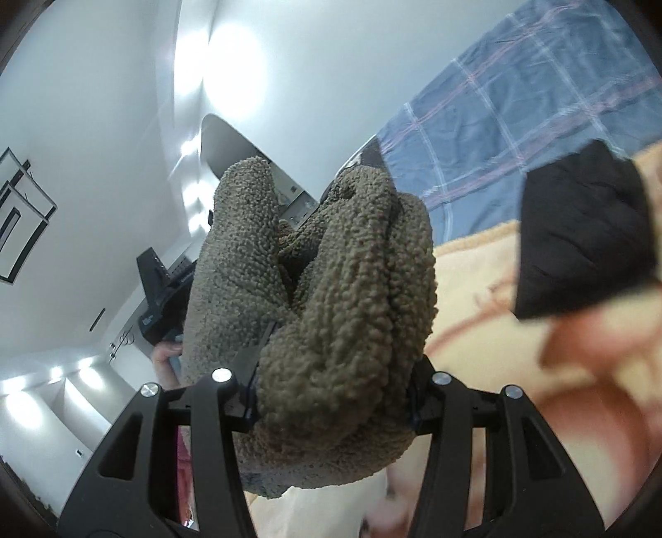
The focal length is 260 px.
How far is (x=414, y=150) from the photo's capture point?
910mm

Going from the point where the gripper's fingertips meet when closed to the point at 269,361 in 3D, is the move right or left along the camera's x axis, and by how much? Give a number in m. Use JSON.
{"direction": "left", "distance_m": 0.023}

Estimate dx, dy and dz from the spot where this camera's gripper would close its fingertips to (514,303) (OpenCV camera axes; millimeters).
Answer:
(246, 16, 148)

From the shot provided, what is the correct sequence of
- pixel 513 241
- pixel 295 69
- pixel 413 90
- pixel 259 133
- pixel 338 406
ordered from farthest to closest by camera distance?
pixel 259 133 → pixel 295 69 → pixel 413 90 → pixel 513 241 → pixel 338 406

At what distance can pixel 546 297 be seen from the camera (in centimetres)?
22.7

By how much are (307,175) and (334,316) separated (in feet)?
5.971

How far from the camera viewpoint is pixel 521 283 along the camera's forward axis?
27.1 cm

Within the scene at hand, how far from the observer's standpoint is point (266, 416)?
74 millimetres

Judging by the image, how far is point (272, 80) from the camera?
4.170 ft

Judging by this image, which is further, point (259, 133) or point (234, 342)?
point (259, 133)

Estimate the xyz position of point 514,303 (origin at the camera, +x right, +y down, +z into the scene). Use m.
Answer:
(0.247, 0.051, 0.278)

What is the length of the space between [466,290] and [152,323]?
1.738ft

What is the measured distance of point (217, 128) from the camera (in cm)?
228.3

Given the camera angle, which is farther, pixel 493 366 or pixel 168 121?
pixel 168 121

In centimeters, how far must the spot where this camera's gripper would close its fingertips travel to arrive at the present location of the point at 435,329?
35.9

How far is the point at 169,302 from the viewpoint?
0.620 ft

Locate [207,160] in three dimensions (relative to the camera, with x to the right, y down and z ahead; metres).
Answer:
(-1.566, -1.322, 2.780)

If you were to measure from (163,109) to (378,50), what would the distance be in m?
1.971

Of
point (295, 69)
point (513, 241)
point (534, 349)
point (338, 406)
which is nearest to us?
point (338, 406)

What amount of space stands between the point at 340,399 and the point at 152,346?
21.7cm

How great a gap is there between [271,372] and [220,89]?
224.4 cm

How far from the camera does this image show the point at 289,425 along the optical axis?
7.2 centimetres

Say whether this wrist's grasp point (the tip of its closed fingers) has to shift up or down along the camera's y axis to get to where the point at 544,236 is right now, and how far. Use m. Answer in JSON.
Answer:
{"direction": "up", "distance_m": 0.075}

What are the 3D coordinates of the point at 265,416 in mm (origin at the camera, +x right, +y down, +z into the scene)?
(-22, 51, 74)

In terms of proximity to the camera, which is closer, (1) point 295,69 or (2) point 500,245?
(2) point 500,245

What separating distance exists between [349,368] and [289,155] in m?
1.881

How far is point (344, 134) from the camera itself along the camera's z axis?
4.230ft
